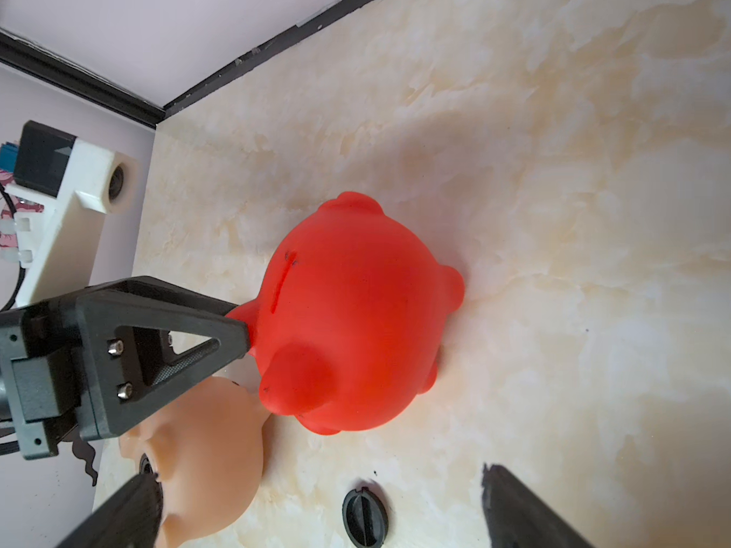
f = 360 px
> Does the red pig have a width larger than 50mm? True or false?
True.
> how far away is the red pig from the camera in this shot
Roughly 160mm.
